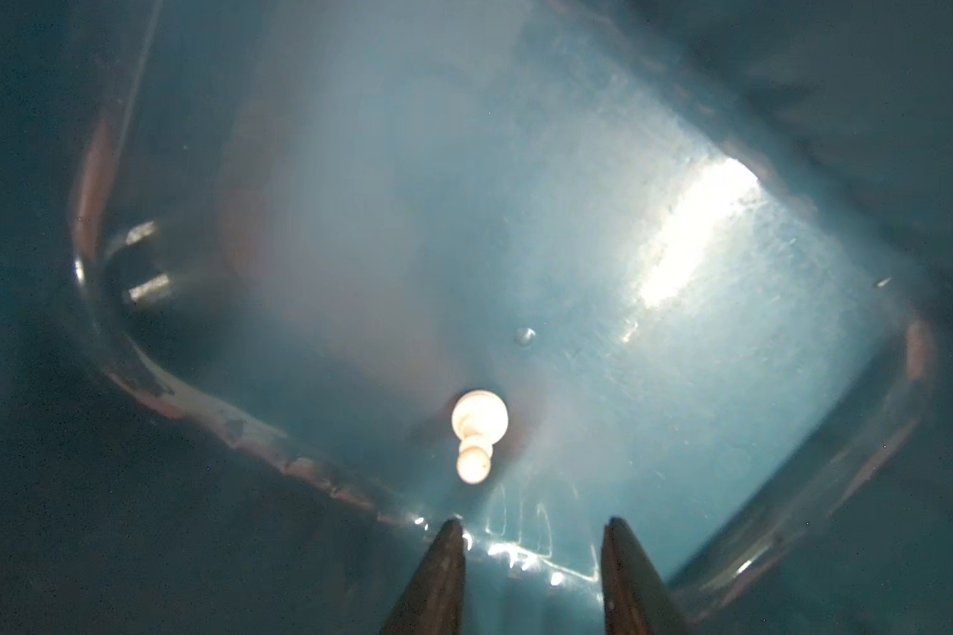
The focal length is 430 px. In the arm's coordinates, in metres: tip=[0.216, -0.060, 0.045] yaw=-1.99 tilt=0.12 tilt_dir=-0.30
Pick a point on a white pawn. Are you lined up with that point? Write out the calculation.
White pawn: at (481, 414)
Where the gripper would land: (525, 441)
Offset right in the image ≈ -0.012 m
Offset up in the image ≈ 0.013 m
Image right, in the arm's axes = (cos(yaw), sin(yaw)) = (cos(-1.99), sin(-1.99)) = (-0.407, -0.913)
Image up, in the arm's axes = (-sin(yaw), cos(yaw)) = (0.913, -0.407)
Move = offset right × image right + offset up × image up = -0.012 × (-0.407, -0.913) + 0.013 × (0.913, -0.407) = (0.017, 0.006) m
Target = tip + move = (0.216, -0.060) + (0.017, 0.006) = (0.233, -0.054) m
Distance to move = √(0.017² + 0.006²) = 0.018 m
Lined up (within 0.02 m)? 0.018 < 0.02, so yes
